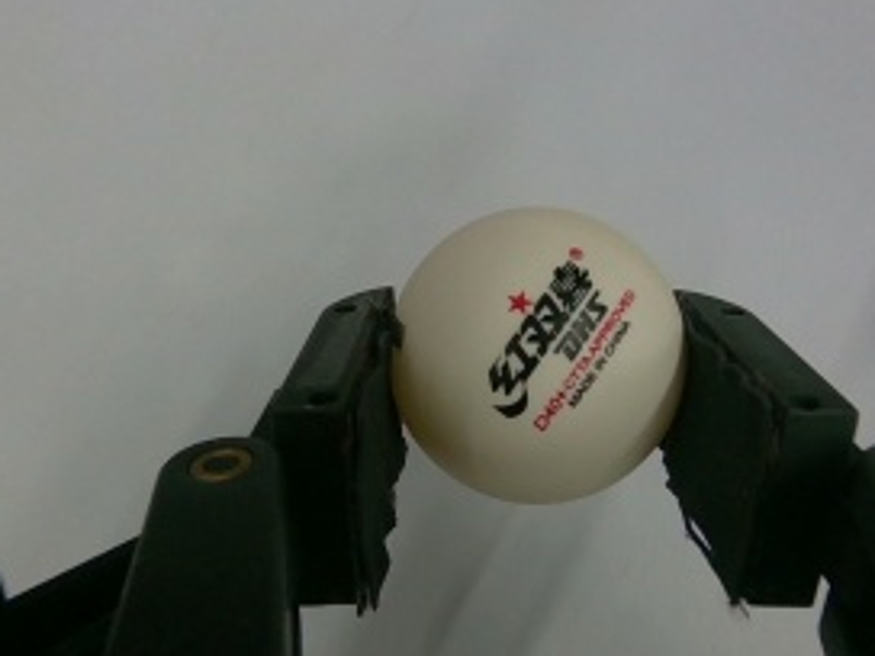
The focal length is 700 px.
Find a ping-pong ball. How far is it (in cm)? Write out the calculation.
Pixel: (538, 355)
Edge pixels: (538, 210), (538, 503)
Size in pixels = 503 - 210 = 293 px
Physical size ≈ 3.2 cm
Depth = focal length · physical size / size in pixels = 700 · 3.2 / 293 = 7.6 cm
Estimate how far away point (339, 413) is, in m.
0.065
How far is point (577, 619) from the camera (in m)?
0.149
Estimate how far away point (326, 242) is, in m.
0.177
